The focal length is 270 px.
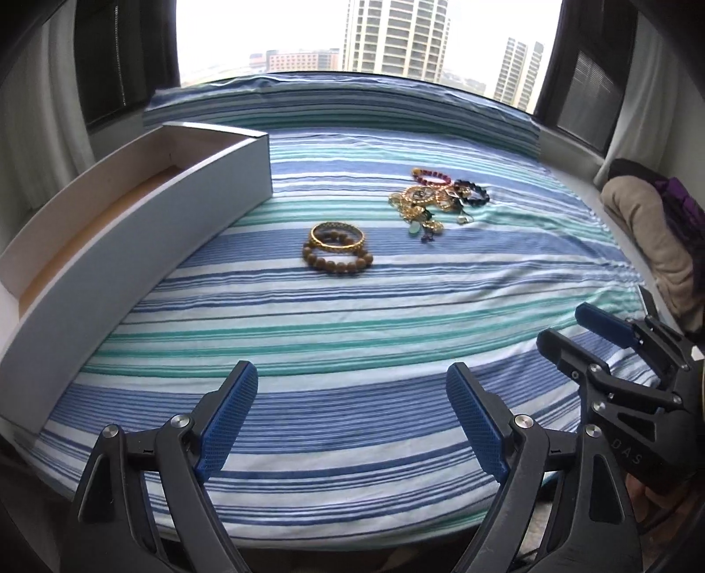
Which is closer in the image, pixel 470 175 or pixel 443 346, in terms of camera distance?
pixel 443 346

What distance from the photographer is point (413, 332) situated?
247 millimetres

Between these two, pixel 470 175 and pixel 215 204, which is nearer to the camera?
pixel 215 204

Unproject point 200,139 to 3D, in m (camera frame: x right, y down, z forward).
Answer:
(-0.238, -0.239, 0.333)

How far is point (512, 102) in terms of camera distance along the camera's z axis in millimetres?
681

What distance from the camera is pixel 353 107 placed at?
55.3 centimetres

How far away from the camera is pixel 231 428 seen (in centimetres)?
8.4

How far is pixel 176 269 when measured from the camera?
0.879 ft

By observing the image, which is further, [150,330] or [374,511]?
[150,330]

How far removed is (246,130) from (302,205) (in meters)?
0.134

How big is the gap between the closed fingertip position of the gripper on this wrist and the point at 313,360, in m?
0.099

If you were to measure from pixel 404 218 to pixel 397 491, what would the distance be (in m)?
0.316

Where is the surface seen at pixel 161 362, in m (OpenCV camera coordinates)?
(-0.174, 0.066, 0.200)

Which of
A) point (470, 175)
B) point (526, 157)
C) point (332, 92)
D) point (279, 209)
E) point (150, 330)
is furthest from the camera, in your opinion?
point (526, 157)

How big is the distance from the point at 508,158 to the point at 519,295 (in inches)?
21.14

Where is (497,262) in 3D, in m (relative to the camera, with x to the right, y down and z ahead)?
(0.191, -0.038, 0.318)

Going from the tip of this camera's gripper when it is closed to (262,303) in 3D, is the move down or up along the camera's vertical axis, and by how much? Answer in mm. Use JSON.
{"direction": "up", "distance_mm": 23}

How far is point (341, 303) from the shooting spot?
0.260m

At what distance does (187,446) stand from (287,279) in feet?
0.722

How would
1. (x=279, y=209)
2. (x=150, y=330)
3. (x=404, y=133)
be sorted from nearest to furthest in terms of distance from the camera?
(x=150, y=330) < (x=279, y=209) < (x=404, y=133)

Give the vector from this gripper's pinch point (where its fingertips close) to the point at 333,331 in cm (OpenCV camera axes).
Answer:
(-1.5, 0.1, 11.0)

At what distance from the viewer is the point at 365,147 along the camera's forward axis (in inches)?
19.55

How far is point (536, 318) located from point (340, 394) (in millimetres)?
242

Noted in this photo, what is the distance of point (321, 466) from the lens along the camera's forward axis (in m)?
0.168

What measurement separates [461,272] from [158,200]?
33.8 cm

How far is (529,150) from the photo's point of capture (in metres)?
0.643

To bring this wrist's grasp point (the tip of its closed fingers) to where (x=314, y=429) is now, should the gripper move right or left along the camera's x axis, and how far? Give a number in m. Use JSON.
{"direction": "left", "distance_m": 0.027}
